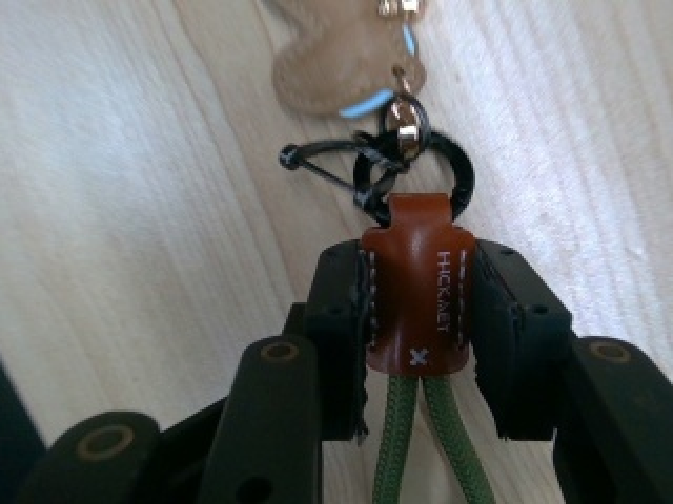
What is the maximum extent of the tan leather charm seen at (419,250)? 3.4 cm
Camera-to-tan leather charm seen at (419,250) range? 8.3 cm
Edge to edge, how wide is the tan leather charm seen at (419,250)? 1.9 cm
